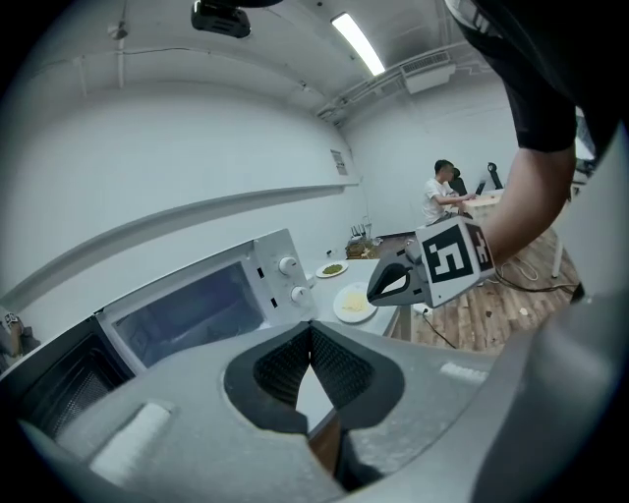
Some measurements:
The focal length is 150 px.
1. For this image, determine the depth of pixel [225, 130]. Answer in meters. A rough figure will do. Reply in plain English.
The camera sees pixel [225, 130] at a depth of 1.2 m.
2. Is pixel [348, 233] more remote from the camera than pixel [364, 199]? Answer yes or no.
no
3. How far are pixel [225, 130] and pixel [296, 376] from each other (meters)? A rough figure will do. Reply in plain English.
The real-world distance between pixel [225, 130] and pixel [296, 376] is approximately 2.0 m.
